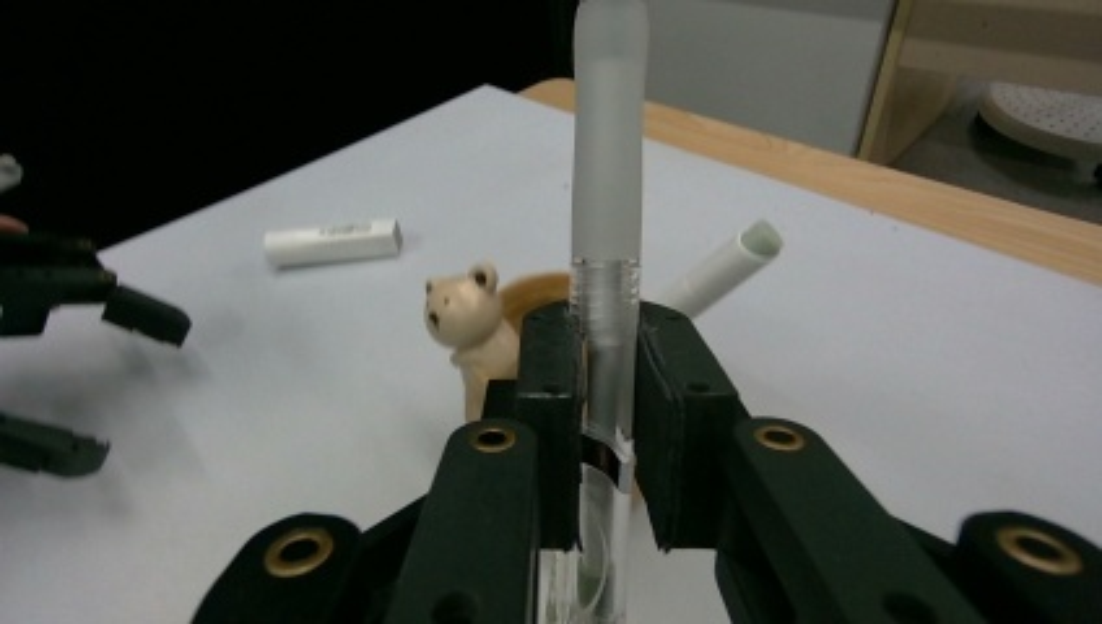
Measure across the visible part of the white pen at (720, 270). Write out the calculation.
Actual span ~ 1.2 cm
Endpoints: (710, 256), (735, 290)
Span in the image = sqrt((735 - 710)**2 + (290 - 256)**2) = 42 px
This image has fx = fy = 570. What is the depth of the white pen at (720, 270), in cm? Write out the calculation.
Depth = focal length * actual span / span in the image = 570 * 1.2 / 42 = 16.3 cm
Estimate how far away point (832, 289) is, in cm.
31.0
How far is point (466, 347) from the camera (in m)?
0.19
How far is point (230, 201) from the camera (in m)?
0.47
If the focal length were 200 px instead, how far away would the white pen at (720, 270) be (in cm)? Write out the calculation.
Depth = focal length * actual span / span in the image = 200 * 1.2 / 42 = 5.7 cm
